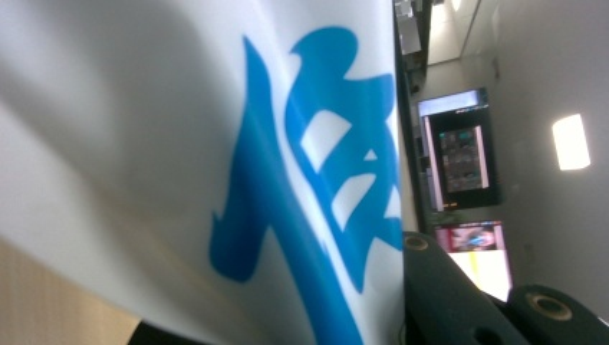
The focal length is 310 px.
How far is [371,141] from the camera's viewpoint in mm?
63

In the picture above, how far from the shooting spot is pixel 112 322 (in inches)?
6.02

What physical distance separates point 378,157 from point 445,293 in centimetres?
3.2

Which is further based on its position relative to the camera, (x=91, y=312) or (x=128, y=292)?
(x=91, y=312)

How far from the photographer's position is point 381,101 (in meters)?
0.062

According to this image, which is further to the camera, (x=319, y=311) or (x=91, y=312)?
(x=91, y=312)

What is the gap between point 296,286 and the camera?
0.060m

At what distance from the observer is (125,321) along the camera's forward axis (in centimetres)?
15.9

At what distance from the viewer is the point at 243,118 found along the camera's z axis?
56 millimetres

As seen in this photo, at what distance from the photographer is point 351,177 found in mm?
64

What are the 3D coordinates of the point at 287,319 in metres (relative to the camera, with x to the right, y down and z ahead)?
(-0.003, 0.029, 0.061)

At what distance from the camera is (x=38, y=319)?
0.413 feet

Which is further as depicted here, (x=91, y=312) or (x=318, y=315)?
(x=91, y=312)

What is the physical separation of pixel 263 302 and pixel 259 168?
26 millimetres

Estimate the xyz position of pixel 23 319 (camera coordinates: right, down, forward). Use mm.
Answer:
(-110, 58, 122)

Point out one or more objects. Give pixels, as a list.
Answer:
- large blue character (316, 178)

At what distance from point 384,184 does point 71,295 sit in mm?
151
